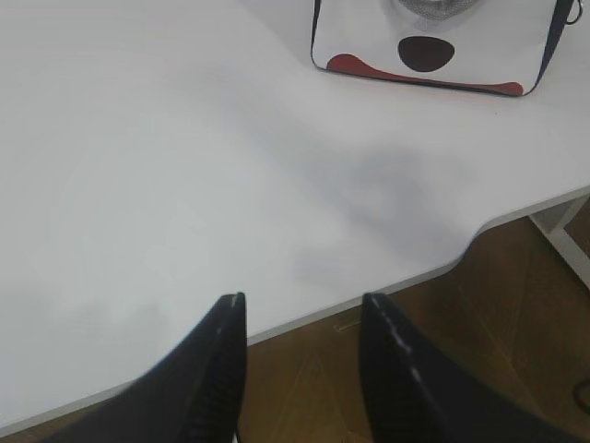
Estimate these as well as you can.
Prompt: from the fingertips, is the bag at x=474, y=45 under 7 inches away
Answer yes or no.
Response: No

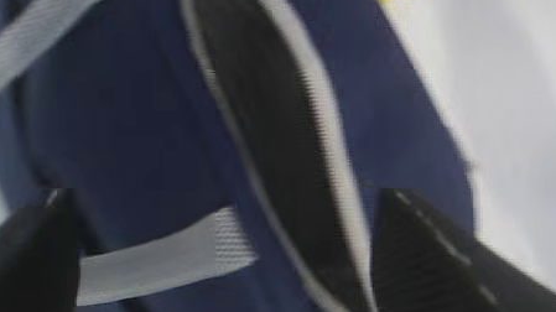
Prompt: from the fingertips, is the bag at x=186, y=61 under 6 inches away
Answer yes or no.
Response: Yes

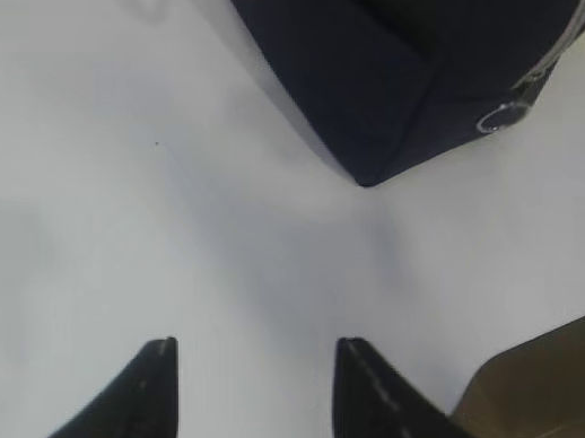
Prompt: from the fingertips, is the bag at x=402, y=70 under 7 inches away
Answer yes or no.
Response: No

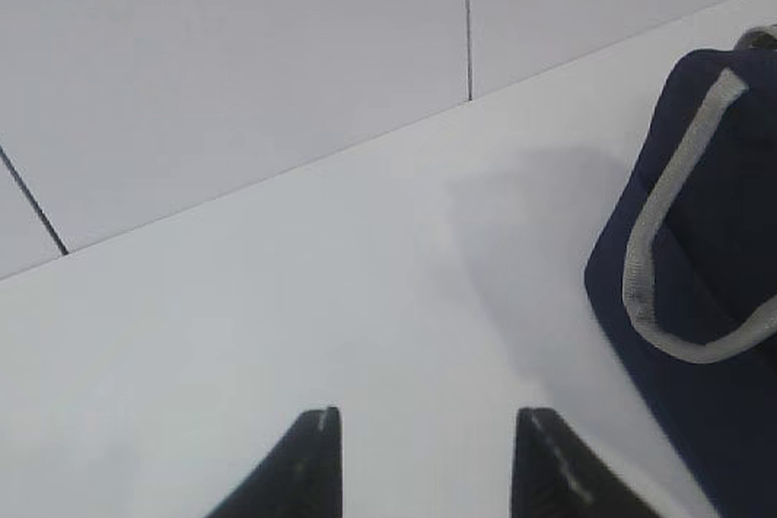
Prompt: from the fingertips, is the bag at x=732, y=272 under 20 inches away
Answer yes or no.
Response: Yes

